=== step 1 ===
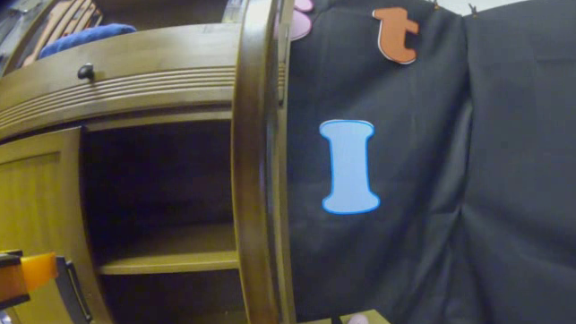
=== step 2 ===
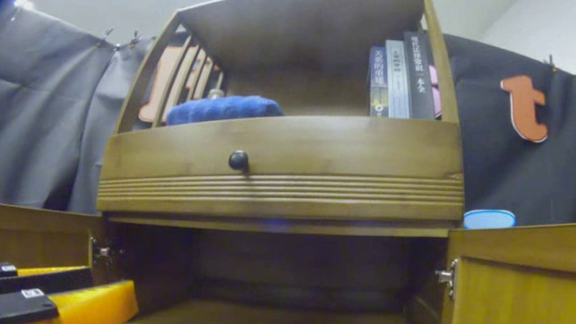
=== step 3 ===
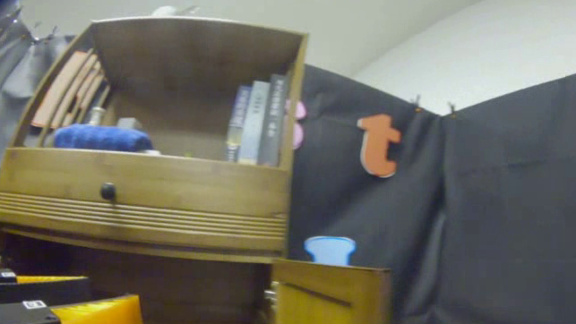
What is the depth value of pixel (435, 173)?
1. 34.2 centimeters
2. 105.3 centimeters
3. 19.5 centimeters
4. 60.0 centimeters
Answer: 2
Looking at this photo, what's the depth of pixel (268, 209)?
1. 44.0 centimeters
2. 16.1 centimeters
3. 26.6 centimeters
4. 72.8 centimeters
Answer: 1
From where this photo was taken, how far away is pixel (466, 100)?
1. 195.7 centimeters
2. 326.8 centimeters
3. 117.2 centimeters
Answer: 3
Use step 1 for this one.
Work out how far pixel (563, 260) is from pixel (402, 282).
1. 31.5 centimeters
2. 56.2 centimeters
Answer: 2
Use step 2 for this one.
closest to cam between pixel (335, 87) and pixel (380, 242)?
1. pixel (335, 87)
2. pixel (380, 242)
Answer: 2
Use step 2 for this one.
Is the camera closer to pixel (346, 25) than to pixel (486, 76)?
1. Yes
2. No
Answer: 1
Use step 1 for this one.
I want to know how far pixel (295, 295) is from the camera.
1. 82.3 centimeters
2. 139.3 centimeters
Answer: 1
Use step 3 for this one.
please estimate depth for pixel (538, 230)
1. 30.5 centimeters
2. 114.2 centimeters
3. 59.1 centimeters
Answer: 3
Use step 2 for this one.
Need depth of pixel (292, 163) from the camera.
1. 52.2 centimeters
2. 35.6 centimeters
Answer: 2
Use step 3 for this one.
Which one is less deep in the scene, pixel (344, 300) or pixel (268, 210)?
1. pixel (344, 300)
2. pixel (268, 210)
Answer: 1
